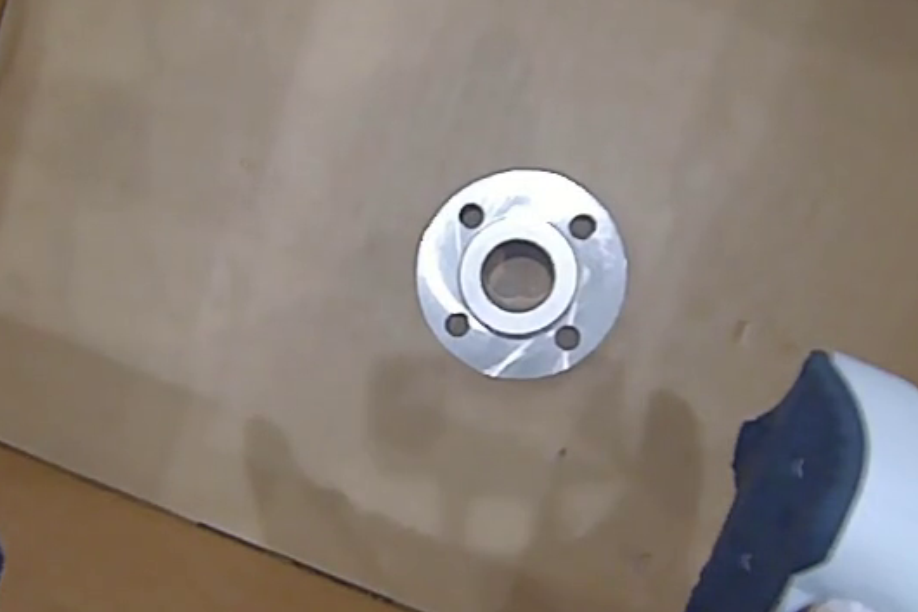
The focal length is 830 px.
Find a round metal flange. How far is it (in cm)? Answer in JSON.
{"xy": [518, 266], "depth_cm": 23.2}
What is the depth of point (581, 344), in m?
0.223
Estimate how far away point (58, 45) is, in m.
0.253
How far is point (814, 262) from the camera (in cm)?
21.5
